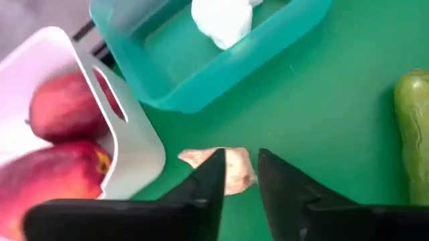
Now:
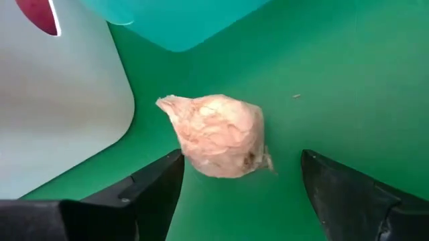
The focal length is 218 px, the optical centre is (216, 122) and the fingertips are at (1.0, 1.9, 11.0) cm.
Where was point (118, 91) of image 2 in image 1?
[158, 148]
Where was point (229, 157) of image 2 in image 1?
[234, 181]
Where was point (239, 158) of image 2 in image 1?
[240, 180]
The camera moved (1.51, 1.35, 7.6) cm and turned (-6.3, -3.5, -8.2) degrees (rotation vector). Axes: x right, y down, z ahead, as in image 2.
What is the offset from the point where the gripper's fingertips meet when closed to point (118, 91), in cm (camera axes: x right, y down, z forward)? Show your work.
Same point in image 1: (158, 148)
Lens distortion: small
Without the rotation = (158, 148) rotated by (6.3, 3.5, 8.2) degrees = (171, 116)
Disparity in x = 171 - 118 = 53 px
Pixels from centre = 171 - 216 = -45 px
Depth = (focal length × move right - pixels from centre × move ahead) / disparity = (218 × 1.51 - (-45) × 7.6) / 53 = (329.18 - (-342)) / 53 = 671.18 / 53 = 12.7 cm
Right of the camera = (x - centre x) × depth / focal length = (118 - 216) × 12.7 / 218 = -5.7 cm
Down from the camera = (y - centre y) × depth / focal length = (91 - 122) × 12.7 / 218 = -1.8 cm
From the fingertips = (right, down, depth) - fingertips = (-5.7, -1.8, 12.7) - (1.0, 1.9, 11.0) = (-6.7, -3.7, 1.7) cm
Between the fingers? no
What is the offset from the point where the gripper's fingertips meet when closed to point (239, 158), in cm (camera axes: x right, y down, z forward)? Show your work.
Same point in image 1: (240, 180)
Lens distortion: small
Without the rotation = (240, 180) rotated by (6.3, 3.5, 8.2) degrees = (246, 159)
Disparity in x = 246 - 239 = 7 px, too small to triangulate
Estimated depth ≈ 9.6 cm
Right of the camera = (x - centre x) × depth / focal length = (239 - 216) × 9.6 / 218 = 1.0 cm
Down from the camera = (y - centre y) × depth / focal length = (158 - 122) × 9.6 / 218 = 1.6 cm
From the fingertips = (right, down, depth) - fingertips = (1.0, 1.6, 9.6) - (1.0, 1.9, 11.0) = (0.0, -0.3, -1.4) cm
Between the fingers? yes
